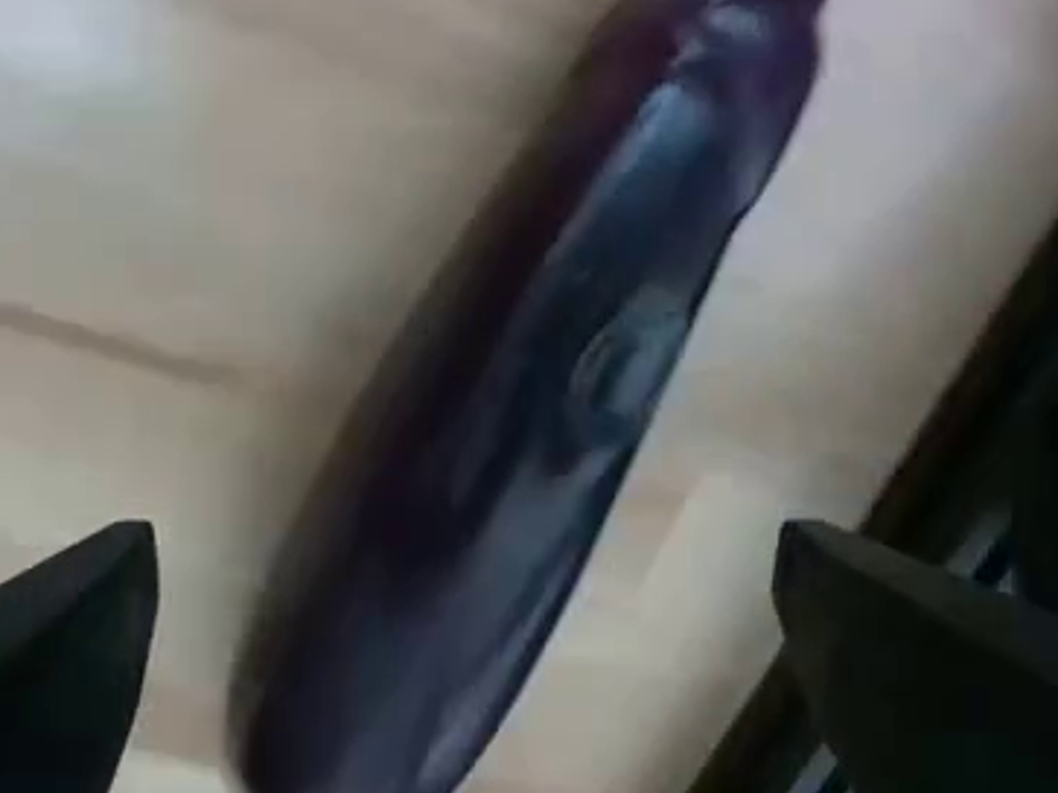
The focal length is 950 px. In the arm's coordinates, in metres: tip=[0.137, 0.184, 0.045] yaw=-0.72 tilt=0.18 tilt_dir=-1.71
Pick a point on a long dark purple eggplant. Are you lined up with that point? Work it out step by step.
Long dark purple eggplant: pixel (453, 517)
Going straight down, the gripper lands at: (457, 452)
Gap right in the image ≈ -0.001 m
Gap up in the image ≈ -0.009 m
Image right, in the arm's axes = (cos(yaw), sin(yaw)) = (cos(-0.72), sin(-0.72)) = (0.752, -0.659)
Image up, in the arm's axes = (-sin(yaw), cos(yaw)) = (0.659, 0.752)
Move = gap right × image right + gap up × image up = -0.001 × (0.752, -0.659) + (-0.009) × (0.659, 0.752) = (-0.007, -0.006) m
Goal = tip + move = (0.137, 0.184) + (-0.007, -0.006) = (0.130, 0.178) m
Distance to move = √((-0.007)² + (-0.006)²) = 0.009 m
Lined up (within 0.02 m)? 0.009 < 0.02, so yes
